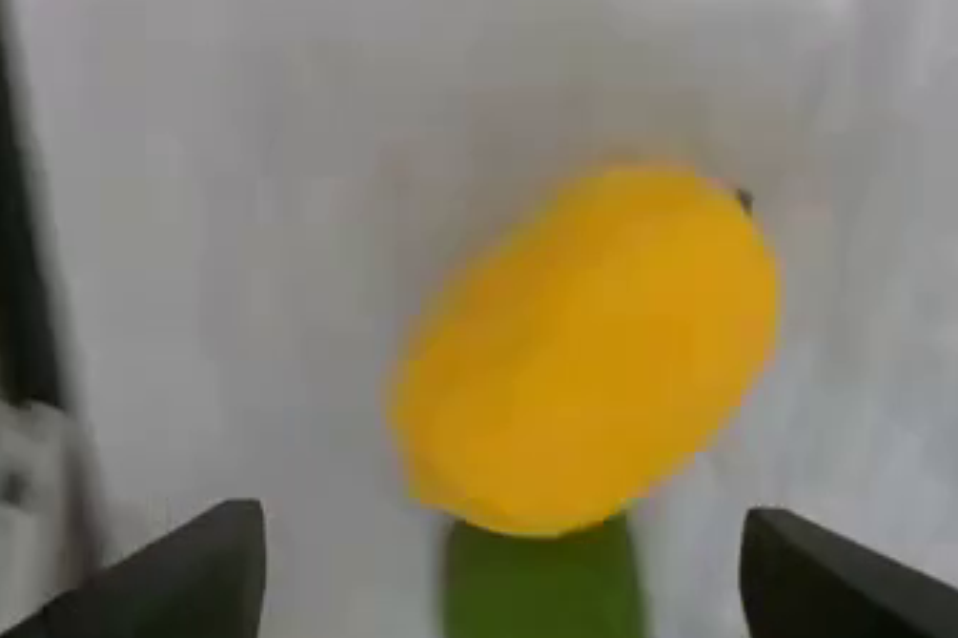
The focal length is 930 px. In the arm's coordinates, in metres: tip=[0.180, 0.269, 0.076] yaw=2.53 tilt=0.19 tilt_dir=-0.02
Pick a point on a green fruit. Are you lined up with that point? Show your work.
Green fruit: pixel (544, 596)
Where the gripper would land: (532, 408)
Offset right in the picture: about 0.004 m
Offset up in the picture: about -0.044 m
Picture right, in the arm's axes = (cos(yaw), sin(yaw)) = (cos(2.53), sin(2.53)) = (-0.819, 0.574)
Picture up, in the arm's axes = (-sin(yaw), cos(yaw)) = (-0.574, -0.819)
Move = offset right * picture right + offset up * picture up = 0.004 * (-0.819, 0.574) + (-0.044) * (-0.574, -0.819) = (0.022, 0.038) m
New position = tip + move = (0.180, 0.269) + (0.022, 0.038) = (0.202, 0.307) m
Distance to move = sqrt(0.022^2 + 0.038^2) = 0.044 m
Lined up (within 0.02 m)? 0.044 >= 0.02, so no
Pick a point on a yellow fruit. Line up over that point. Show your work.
Yellow fruit: pixel (596, 341)
Where the gripper would land: (532, 408)
Offset right in the picture: about 0.008 m
Offset up in the picture: about 0.009 m
Picture right, in the arm's axes = (cos(yaw), sin(yaw)) = (cos(2.53), sin(2.53)) = (-0.819, 0.574)
Picture up, in the arm's axes = (-sin(yaw), cos(yaw)) = (-0.574, -0.819)
Move = offset right * picture right + offset up * picture up = 0.008 * (-0.819, 0.574) + 0.009 * (-0.574, -0.819) = (-0.012, -0.003) m
New position = tip + move = (0.180, 0.269) + (-0.012, -0.003) = (0.168, 0.266) m
Distance to move = sqrt((-0.012)^2 + (-0.003)^2) = 0.012 m
Already lined up (within 0.02 m)? 0.012 < 0.02, so yes
